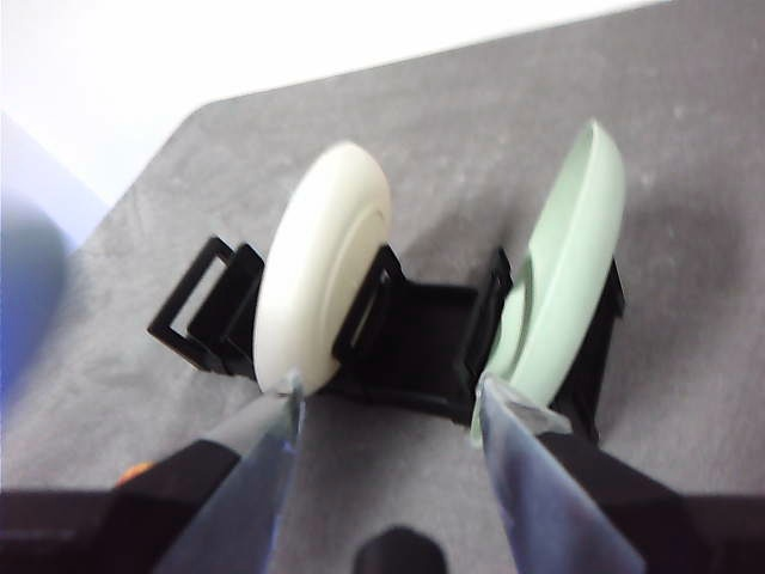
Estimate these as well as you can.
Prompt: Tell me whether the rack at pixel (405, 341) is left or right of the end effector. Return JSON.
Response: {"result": "right"}

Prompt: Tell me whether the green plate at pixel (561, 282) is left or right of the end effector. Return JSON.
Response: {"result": "right"}

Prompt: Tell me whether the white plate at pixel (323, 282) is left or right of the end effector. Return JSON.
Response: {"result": "left"}

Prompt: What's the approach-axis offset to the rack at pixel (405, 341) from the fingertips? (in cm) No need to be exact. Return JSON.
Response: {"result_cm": 30}

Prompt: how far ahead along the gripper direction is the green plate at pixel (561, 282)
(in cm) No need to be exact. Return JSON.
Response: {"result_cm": 10}

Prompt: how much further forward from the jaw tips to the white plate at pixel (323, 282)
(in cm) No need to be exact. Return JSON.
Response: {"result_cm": 20}

